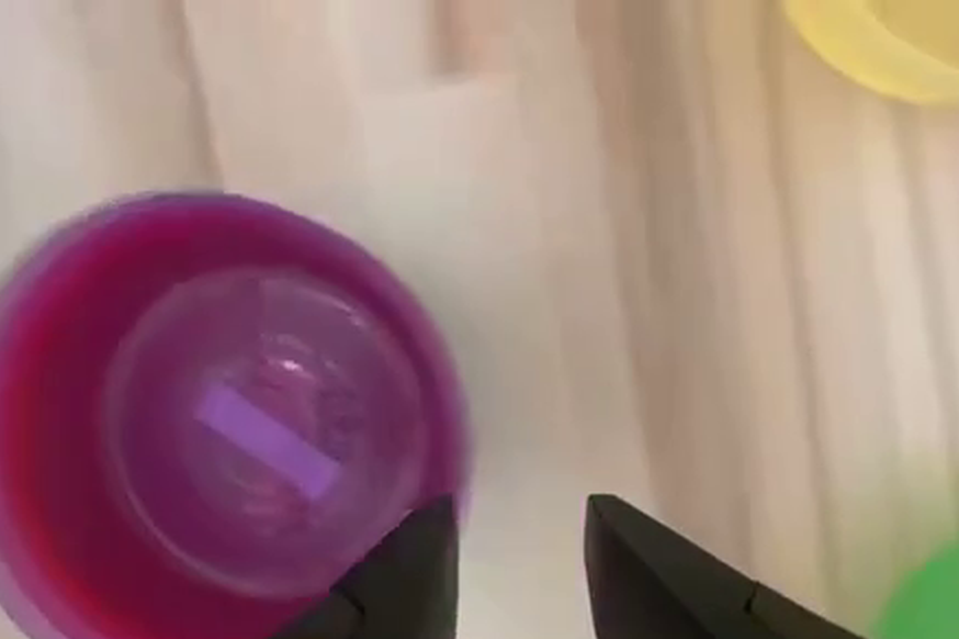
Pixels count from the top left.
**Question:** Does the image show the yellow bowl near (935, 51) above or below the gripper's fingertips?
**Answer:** Above.

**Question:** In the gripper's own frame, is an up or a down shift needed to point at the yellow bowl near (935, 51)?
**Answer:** Up.

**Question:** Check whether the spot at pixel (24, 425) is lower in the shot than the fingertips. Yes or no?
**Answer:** No.

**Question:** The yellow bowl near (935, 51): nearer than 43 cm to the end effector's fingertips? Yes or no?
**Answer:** Yes.

